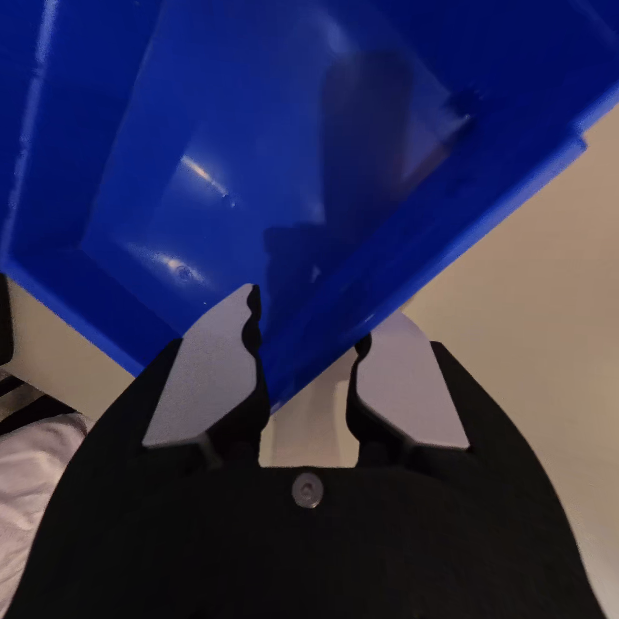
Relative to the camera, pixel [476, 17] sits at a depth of 96 millimetres.
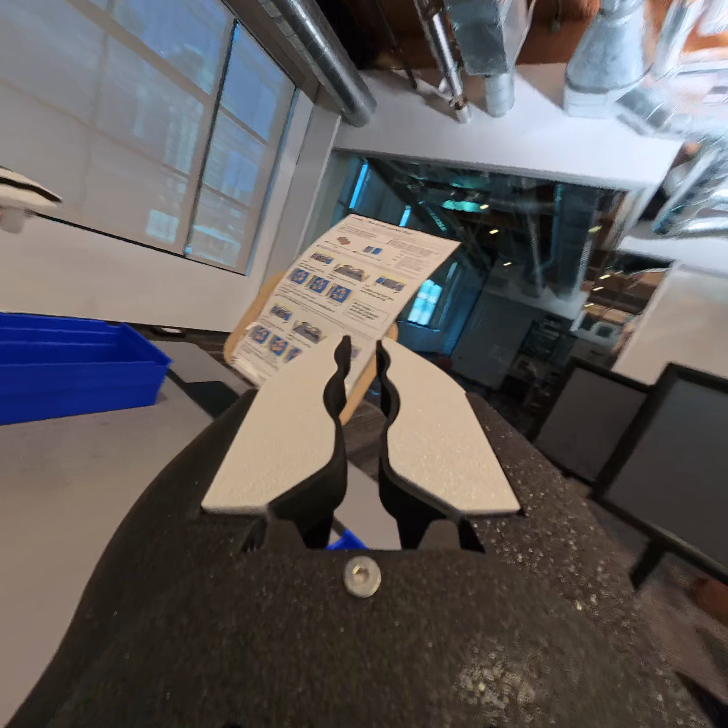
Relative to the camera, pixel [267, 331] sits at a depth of 617 millimetres.
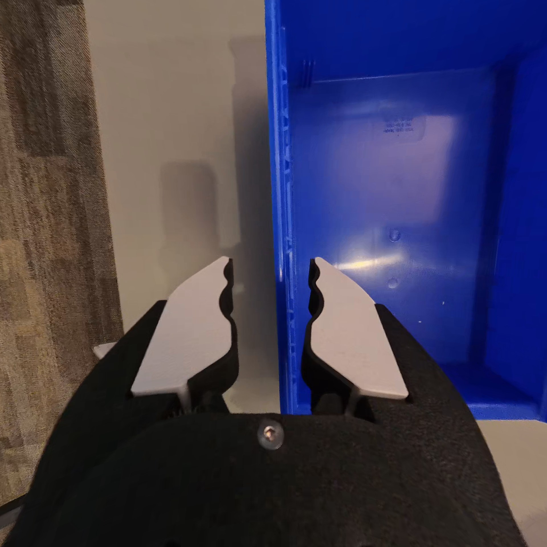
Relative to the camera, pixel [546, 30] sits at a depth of 155 millimetres.
